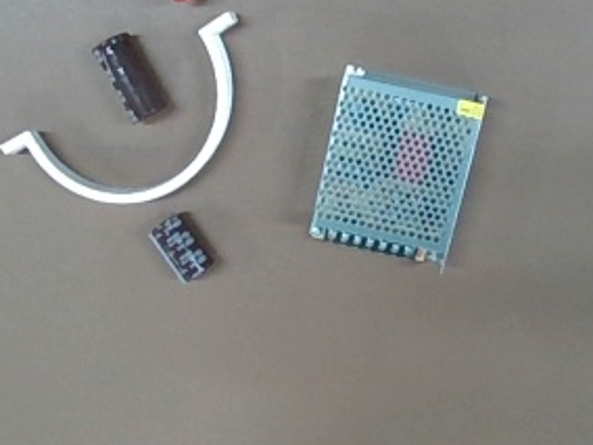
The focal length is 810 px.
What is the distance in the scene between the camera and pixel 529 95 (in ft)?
1.928

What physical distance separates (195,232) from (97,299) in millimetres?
98

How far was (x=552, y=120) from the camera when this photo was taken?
59.0cm

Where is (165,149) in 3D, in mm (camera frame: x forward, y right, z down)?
(611, -99, -55)

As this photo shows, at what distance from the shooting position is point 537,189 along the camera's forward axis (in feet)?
1.975

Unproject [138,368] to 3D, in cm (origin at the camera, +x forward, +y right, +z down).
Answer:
(65.0, -12.7, 11.7)

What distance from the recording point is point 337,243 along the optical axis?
618mm

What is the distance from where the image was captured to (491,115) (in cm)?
59.3

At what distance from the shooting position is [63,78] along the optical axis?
0.603 meters

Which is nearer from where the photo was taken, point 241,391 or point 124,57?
point 124,57

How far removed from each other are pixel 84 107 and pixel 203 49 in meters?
0.101

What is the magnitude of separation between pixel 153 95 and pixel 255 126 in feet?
0.257

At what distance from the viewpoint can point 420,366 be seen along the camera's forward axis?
637 mm

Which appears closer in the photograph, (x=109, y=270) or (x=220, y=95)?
(x=220, y=95)

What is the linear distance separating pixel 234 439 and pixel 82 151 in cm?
26.0

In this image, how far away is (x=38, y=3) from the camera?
1.942ft

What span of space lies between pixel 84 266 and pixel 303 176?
18.7 centimetres

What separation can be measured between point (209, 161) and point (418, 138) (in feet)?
0.517

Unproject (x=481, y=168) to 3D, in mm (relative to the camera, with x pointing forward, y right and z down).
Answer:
(601, 137, -40)

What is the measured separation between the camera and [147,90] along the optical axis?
58.2cm
